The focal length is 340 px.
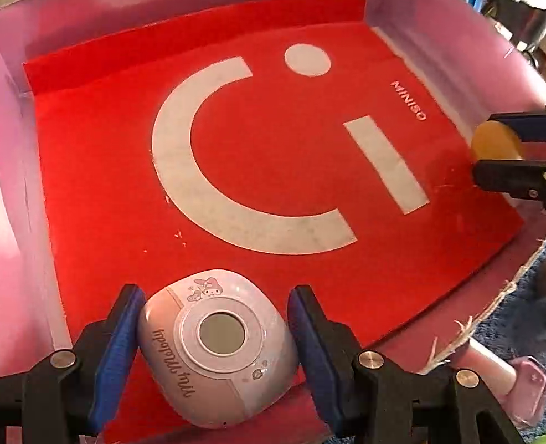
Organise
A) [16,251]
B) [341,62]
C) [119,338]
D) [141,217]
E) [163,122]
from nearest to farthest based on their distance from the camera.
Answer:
[119,338]
[16,251]
[141,217]
[163,122]
[341,62]

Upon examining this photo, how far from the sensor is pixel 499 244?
0.176 metres

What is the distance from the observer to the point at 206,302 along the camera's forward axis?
0.334ft

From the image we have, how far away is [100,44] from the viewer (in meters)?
0.163

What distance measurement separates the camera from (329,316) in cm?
14.4

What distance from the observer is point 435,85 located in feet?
0.774

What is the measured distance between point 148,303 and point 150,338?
0.012 meters

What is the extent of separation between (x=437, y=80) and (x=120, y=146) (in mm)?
241

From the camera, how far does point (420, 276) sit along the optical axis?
0.160 m

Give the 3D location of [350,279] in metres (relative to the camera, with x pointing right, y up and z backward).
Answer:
(0.036, -0.026, -0.154)

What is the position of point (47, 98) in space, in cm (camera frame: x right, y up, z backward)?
(-13.6, 7.6, -16.6)

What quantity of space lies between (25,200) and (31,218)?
1.1 centimetres

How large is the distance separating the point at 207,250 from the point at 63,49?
0.145 metres

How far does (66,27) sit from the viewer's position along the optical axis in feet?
0.488

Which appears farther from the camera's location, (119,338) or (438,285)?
(438,285)

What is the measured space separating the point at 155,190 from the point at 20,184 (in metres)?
0.072

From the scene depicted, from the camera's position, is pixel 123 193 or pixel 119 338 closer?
pixel 119 338

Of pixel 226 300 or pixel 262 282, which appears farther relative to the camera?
pixel 262 282

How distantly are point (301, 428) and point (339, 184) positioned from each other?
11.9 cm

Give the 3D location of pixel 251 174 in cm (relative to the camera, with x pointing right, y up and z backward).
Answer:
(-1.1, 2.4, -17.0)

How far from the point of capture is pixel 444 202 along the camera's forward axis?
0.601ft

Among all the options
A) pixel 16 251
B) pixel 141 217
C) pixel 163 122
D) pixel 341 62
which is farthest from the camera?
pixel 341 62

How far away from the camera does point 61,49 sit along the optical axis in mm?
156
